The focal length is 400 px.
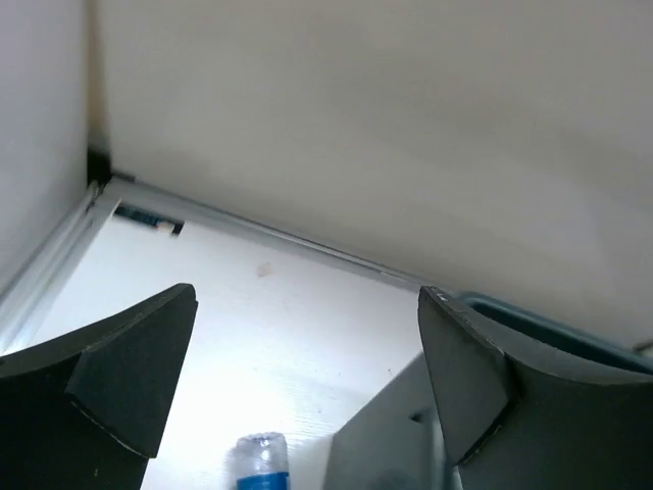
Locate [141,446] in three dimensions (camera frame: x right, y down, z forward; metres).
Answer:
(-0.047, 0.053, 0.106)

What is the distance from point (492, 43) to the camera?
456mm

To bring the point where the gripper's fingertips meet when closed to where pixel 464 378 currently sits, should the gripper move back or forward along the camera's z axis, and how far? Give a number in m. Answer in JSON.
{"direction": "back", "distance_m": 0.047}

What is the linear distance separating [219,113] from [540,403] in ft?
1.921

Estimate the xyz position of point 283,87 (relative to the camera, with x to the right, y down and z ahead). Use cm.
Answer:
(-4.8, -21.6, 53.4)

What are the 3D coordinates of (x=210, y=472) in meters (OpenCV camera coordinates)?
(-0.132, 0.273, 0.485)

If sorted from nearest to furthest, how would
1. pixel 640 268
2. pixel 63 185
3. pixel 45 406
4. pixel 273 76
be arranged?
pixel 45 406 < pixel 273 76 < pixel 63 185 < pixel 640 268

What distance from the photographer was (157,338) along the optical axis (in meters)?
0.116

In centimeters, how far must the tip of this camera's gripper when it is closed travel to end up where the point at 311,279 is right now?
54.9

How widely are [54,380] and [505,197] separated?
65.2cm

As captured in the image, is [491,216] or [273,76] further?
[491,216]

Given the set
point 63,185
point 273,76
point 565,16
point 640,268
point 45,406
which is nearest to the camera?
point 45,406

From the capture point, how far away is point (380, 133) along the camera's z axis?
566 millimetres

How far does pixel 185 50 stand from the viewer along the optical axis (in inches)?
20.25

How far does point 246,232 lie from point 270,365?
242mm

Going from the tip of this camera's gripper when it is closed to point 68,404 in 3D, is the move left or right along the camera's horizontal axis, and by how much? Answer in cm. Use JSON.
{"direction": "left", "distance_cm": 4.2}

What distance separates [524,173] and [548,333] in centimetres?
33.6

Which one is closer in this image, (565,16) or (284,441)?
(565,16)

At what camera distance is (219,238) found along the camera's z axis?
68.3 cm

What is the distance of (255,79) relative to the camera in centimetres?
53.0

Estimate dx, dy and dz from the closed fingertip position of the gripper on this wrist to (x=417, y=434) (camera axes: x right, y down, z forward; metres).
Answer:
(0.076, 0.115, 0.135)

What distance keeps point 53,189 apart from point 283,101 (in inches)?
14.30

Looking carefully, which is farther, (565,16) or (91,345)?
(565,16)

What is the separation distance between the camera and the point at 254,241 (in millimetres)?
703

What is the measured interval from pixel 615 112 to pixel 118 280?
70.5cm

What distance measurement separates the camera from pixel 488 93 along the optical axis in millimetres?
501

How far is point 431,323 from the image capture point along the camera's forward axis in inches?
5.21
